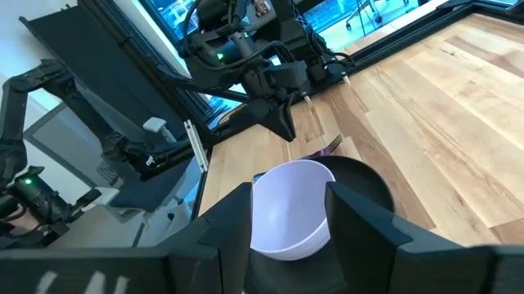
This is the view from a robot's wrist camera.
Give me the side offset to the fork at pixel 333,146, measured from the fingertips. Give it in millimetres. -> 117 millimetres to the right.
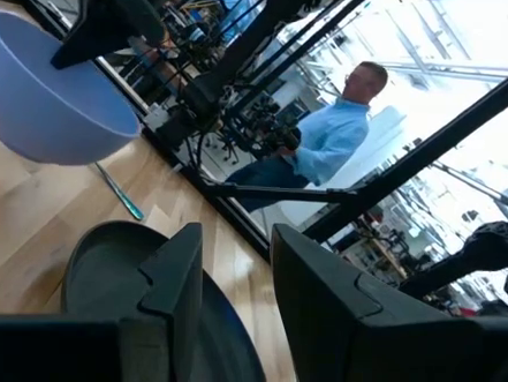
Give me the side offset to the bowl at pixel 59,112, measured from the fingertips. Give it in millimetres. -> 115 millimetres to the left.
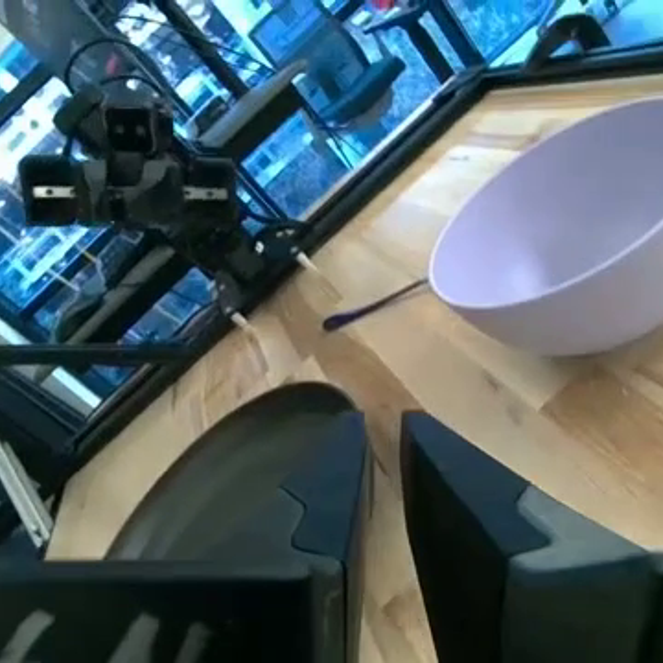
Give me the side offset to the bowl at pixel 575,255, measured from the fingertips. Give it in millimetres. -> 135 millimetres to the right.
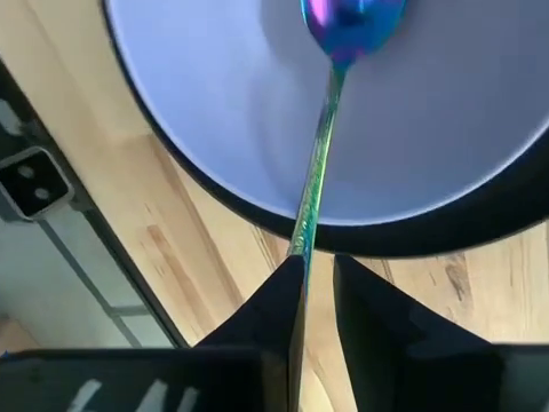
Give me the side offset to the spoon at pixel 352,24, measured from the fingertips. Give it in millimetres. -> 17 millimetres to the right.
